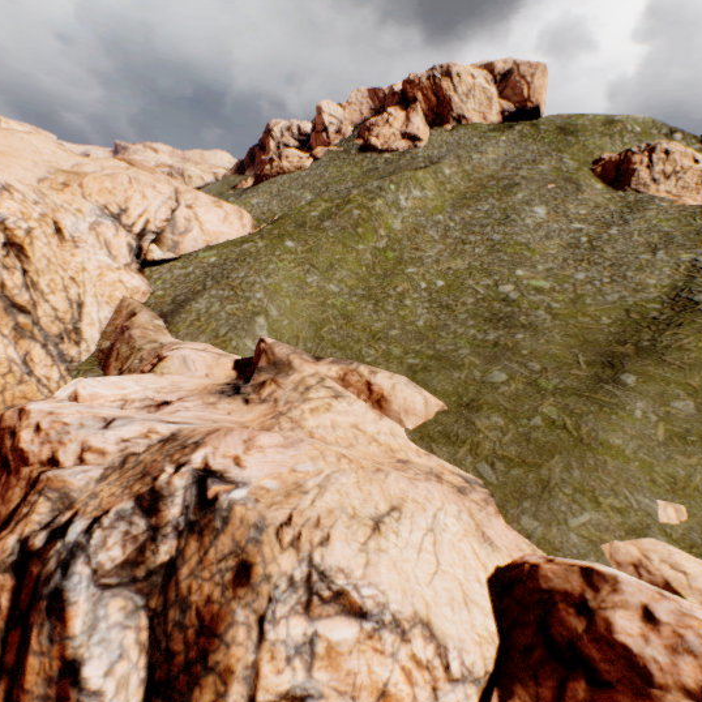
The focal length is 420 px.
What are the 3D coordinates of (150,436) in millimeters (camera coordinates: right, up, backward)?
(-6490, -2782, -13705)

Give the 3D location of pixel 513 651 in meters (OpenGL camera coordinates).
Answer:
(3.71, -6.86, -9.42)

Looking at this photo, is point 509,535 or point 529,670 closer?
point 529,670

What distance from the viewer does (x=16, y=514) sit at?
1210cm

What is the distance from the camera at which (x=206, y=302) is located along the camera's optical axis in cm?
3172

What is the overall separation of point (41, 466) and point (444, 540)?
12.4m

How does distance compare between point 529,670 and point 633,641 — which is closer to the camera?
point 633,641

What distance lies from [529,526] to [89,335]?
29945 millimetres

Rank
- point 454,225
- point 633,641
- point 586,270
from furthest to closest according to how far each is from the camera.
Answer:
point 454,225, point 586,270, point 633,641

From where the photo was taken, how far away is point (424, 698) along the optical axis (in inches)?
340

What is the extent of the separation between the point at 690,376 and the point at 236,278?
3059 centimetres

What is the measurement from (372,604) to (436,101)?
85.0m

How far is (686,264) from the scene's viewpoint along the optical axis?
32.6m

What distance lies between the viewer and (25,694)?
29.0 ft

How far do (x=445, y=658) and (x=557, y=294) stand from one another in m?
29.7

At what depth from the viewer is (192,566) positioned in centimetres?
976

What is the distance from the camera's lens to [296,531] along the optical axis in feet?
31.0

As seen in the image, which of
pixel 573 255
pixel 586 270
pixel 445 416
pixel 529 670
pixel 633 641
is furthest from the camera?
pixel 573 255

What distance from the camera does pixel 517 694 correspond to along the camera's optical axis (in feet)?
28.5

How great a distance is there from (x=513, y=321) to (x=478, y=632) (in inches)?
937

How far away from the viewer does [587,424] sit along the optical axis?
63.1 ft

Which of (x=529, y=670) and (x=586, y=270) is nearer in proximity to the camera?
(x=529, y=670)

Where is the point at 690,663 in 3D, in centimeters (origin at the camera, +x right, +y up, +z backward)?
(626, -575, -752)
